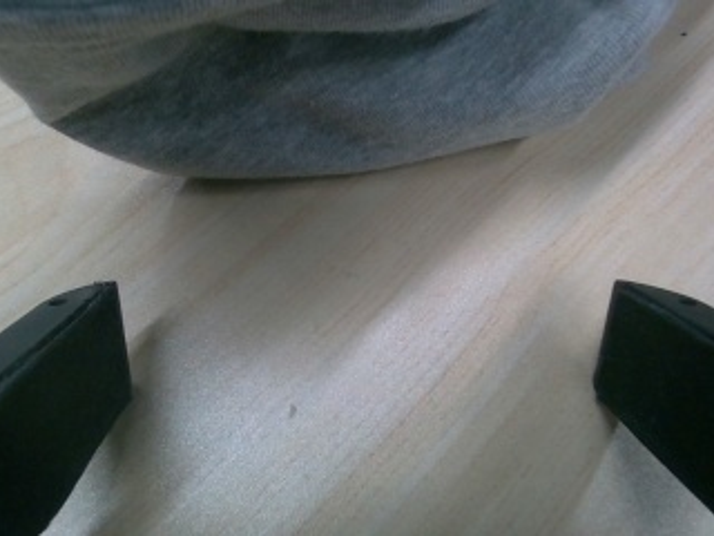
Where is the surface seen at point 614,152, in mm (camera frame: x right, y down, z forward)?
(67, -30, 132)

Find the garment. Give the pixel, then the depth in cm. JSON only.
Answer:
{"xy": [309, 101], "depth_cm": 10.1}

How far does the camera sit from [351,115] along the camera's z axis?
105mm

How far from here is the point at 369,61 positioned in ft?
0.341

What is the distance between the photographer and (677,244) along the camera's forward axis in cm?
12.1

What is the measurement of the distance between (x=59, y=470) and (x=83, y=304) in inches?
0.93

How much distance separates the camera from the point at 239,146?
0.101 m

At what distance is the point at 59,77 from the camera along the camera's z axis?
63mm

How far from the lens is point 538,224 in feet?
0.393

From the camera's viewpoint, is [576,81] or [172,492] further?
[576,81]

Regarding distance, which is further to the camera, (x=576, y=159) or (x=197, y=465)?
(x=576, y=159)

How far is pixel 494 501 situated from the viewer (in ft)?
0.301

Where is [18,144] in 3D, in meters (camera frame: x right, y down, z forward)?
(-0.088, -0.032, 0.118)

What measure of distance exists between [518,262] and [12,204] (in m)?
0.122

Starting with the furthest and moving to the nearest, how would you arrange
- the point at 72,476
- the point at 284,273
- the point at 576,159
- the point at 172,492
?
the point at 576,159, the point at 284,273, the point at 172,492, the point at 72,476

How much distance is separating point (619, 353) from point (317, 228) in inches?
2.57

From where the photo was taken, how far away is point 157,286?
0.104 meters

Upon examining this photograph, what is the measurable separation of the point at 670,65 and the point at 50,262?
0.579ft
